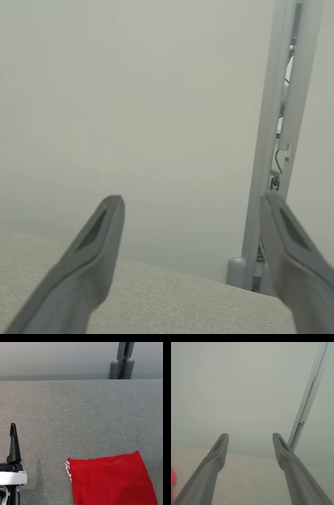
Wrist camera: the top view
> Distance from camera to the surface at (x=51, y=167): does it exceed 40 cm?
yes
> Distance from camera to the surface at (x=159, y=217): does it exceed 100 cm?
no
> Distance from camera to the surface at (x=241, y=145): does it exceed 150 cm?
no
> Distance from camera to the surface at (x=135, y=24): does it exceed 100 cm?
no
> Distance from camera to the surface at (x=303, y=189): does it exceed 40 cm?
yes
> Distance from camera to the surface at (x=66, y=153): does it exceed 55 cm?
yes
